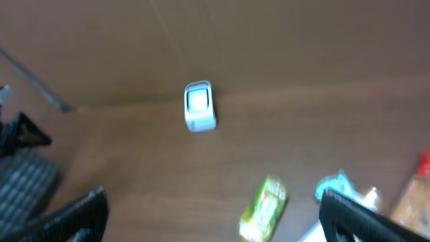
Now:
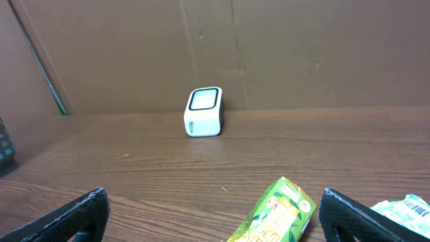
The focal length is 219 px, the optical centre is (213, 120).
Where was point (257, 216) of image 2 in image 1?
[256, 207]
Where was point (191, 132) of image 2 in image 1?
[193, 129]
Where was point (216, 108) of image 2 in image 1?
[210, 109]
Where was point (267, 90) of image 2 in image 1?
[248, 77]
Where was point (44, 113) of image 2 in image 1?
[44, 113]
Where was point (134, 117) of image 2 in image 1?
[135, 110]
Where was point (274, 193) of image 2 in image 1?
[264, 192]
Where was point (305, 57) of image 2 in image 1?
[277, 51]
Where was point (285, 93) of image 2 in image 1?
[263, 79]
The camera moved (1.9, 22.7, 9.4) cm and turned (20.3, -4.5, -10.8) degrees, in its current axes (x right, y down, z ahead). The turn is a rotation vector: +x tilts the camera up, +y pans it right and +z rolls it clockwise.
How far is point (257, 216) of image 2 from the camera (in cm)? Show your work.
In image 1: (256, 207)
Lens distortion: small
With the camera's turn undone = (256, 207) rotated by (-20.3, 4.5, 10.8) degrees = (257, 331)
Disparity in y = 331 − 216 = 115 px
Pixels from centre = 331 − 120 = 211 px
Depth = (focal length × move down − pixels from centre × move ahead) ÷ disparity = (219 × 22.7 − 211 × 9.4) ÷ 115 = (4971.3 − 1983.4) ÷ 115 = 2987.9 ÷ 115 = 26.0 cm
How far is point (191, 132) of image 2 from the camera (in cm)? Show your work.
In image 1: (193, 129)
Lens distortion: small
With the camera's turn undone = (193, 129) rotated by (-20.3, 4.5, 10.8) degrees = (200, 208)
Disparity in y = 208 − 132 = 76 px
Pixels from centre = 208 − 120 = 88 px
Depth = (focal length × move down − pixels from centre × move ahead) ÷ disparity = (219 × 22.7 − 88 × 9.4) ÷ 76 = (4971.3 − 827.2) ÷ 76 = 4144.1 ÷ 76 = 54.5 cm
